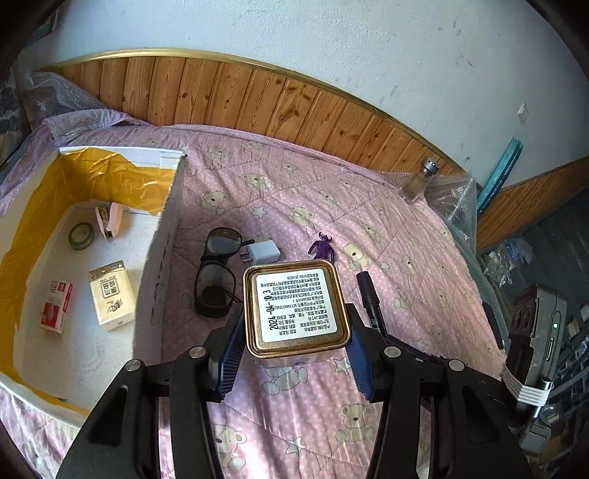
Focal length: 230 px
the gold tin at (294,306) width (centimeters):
4.6
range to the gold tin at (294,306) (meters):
0.099
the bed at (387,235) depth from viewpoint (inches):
20.8
